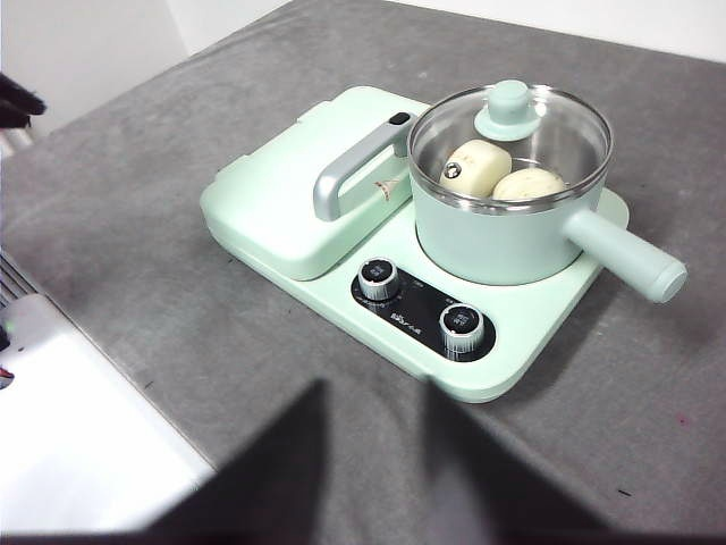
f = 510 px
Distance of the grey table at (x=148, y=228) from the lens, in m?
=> About 0.622 m from the camera.
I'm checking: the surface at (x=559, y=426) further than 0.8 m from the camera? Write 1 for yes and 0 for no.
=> 0
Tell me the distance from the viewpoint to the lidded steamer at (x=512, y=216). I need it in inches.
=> Depth: 14.3 in.
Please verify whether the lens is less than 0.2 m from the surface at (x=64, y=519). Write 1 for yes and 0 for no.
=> 0
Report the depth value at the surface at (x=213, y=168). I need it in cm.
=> The depth is 69.0 cm.
